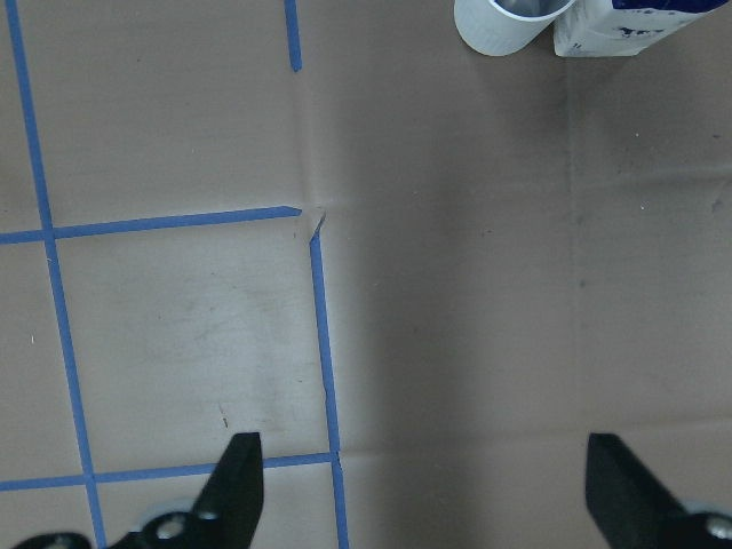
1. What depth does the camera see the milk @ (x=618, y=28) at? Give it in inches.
15.5
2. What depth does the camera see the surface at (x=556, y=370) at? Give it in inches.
19.8
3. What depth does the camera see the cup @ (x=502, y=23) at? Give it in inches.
15.5
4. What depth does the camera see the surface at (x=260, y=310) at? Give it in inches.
19.3
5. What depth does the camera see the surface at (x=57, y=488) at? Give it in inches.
20.0
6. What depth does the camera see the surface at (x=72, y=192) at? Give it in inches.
18.6
